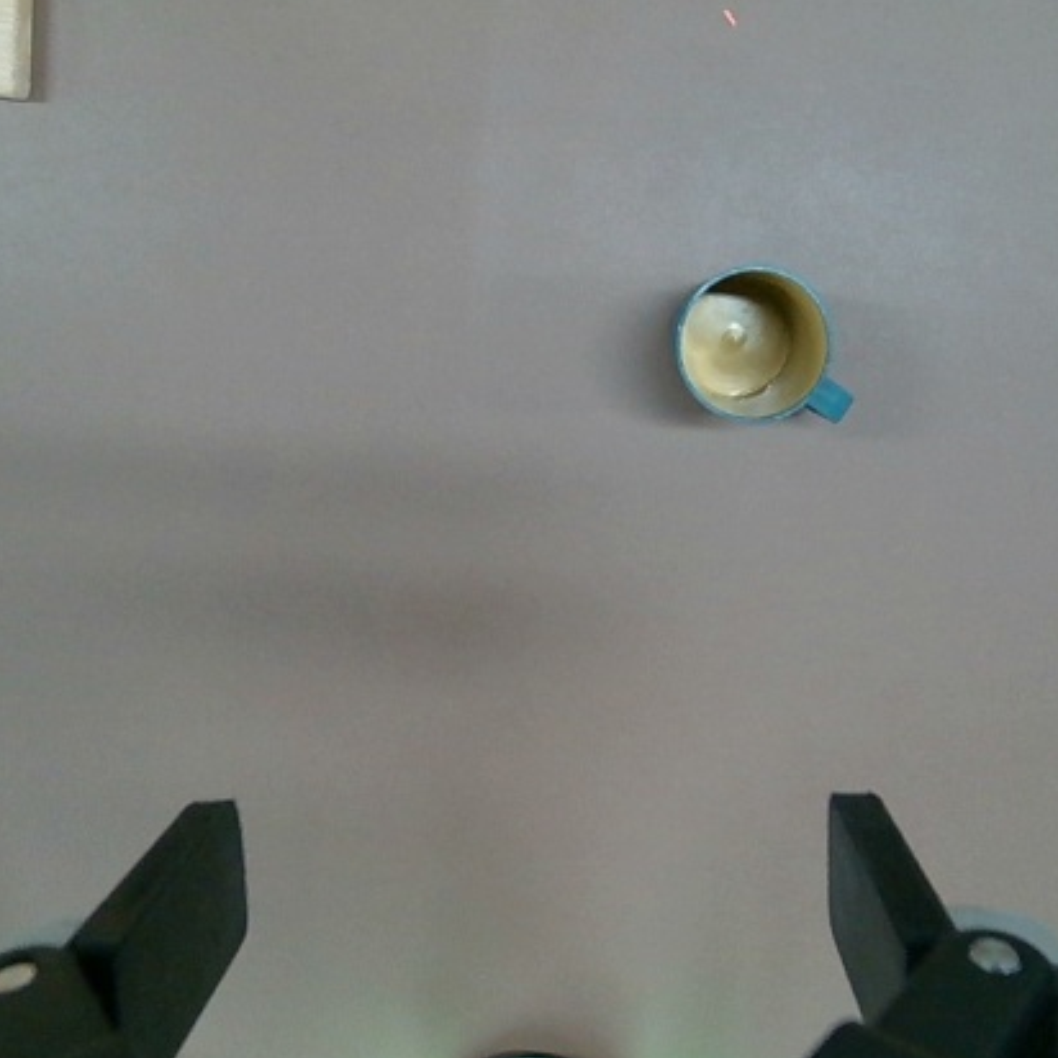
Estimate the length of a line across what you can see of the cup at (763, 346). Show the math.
Physical size ≈ 9.0 cm
Opposite edges: (763, 268), (763, 419)
Apparent size = 419 - 268 = 151 px
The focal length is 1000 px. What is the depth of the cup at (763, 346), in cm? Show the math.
Distance = focal length × physical size / apparent size = 1000 × 9.0 / 151 = 59.6 cm
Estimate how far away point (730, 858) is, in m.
0.660
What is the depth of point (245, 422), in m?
0.626
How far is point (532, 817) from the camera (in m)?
0.659
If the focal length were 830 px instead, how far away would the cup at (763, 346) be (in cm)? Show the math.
Distance = focal length × physical size / apparent size = 830 × 9.0 / 151 = 49.5 cm
